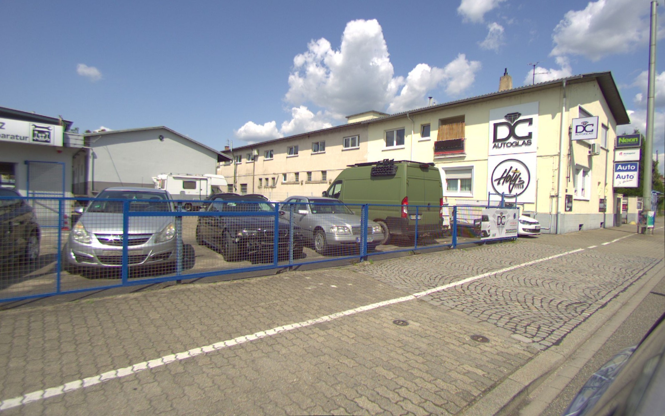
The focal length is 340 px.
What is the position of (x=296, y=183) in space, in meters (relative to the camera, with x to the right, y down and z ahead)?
(-3.07, -1.97, 33.82)

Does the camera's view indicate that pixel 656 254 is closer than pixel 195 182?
Yes

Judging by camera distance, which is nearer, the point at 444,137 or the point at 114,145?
the point at 444,137

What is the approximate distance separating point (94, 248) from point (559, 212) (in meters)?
19.0

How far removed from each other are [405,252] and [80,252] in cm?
706

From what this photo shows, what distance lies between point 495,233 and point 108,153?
1183 inches

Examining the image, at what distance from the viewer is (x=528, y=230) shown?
14.6m

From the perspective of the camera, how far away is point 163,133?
31.7 m

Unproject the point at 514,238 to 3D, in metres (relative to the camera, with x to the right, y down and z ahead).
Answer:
(7.19, 1.29, 13.26)

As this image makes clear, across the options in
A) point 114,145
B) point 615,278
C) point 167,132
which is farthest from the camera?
point 167,132

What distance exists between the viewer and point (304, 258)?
787cm

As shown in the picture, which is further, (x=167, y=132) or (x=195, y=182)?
(x=167, y=132)

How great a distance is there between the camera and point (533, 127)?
17.8 metres

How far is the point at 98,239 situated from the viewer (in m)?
5.16

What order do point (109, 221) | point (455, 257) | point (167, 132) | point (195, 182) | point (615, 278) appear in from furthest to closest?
point (167, 132) → point (195, 182) → point (455, 257) → point (615, 278) → point (109, 221)

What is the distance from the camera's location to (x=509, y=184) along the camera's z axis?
1867 cm

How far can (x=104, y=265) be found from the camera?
5.22 meters

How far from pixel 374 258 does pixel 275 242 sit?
9.61ft

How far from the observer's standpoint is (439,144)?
21562mm

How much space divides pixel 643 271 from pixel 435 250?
460 centimetres

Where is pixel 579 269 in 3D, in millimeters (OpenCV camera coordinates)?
(5649, 1412, 7711)

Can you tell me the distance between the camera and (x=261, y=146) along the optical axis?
39.1m

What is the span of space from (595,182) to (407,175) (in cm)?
1643
